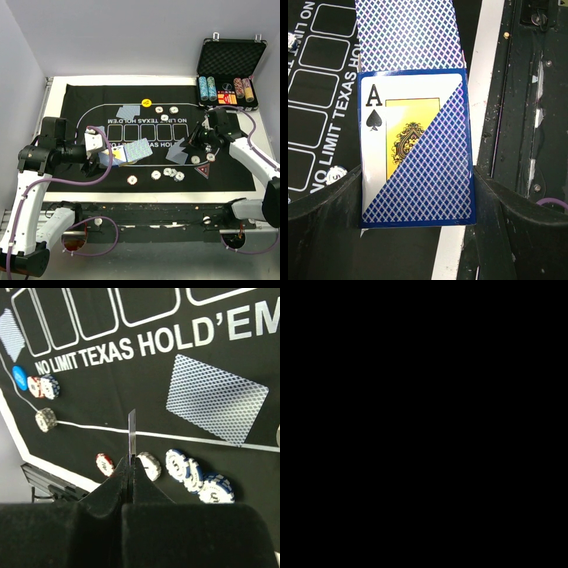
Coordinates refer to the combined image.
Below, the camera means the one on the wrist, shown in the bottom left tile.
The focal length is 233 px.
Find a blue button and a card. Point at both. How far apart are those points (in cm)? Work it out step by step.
Blue button: pixel (20, 378), depth ≈ 46.5 cm
Card: pixel (214, 400), depth ≈ 21.4 cm
Gap across the image ≈ 32.0 cm
Depth gap = 46.5 − 21.4 = 25.1 cm
Distance = √(gap across the image² + depth gap²) = √(32.0² + 25.1²) = 40.7 cm
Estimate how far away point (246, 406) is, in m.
0.20
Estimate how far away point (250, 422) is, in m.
0.20
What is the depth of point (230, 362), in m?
0.19
